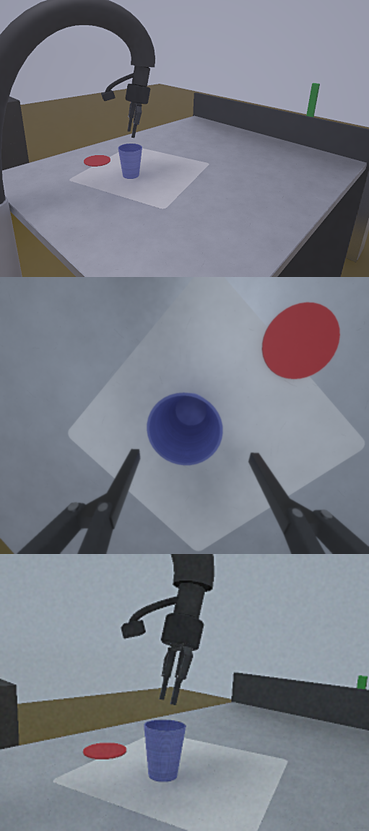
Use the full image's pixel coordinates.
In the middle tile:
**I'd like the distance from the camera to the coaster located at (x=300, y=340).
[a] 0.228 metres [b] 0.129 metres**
[a] 0.228 metres

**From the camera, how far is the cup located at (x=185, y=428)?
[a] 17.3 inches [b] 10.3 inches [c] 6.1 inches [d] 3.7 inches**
[b] 10.3 inches

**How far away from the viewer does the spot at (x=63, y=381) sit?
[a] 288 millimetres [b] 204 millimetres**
[a] 288 millimetres

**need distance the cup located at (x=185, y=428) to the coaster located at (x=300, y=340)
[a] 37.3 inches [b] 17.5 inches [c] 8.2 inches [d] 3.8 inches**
[c] 8.2 inches

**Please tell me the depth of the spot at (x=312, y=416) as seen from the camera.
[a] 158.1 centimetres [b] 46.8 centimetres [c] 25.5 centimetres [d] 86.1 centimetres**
[c] 25.5 centimetres

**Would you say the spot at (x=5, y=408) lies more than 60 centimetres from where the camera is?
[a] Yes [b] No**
[b] No

